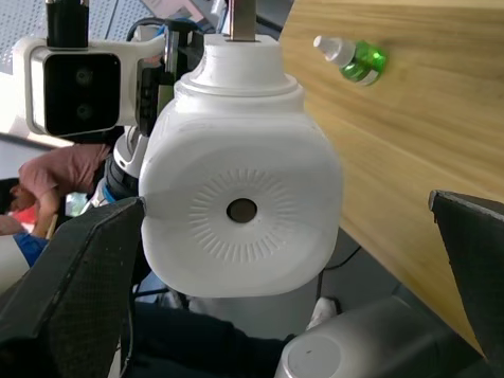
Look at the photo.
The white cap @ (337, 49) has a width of 1.0 inches.
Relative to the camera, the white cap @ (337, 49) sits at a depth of 16.8 inches.
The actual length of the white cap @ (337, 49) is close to 1.7 inches.
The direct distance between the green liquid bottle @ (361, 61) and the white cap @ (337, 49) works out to 1.2 inches.
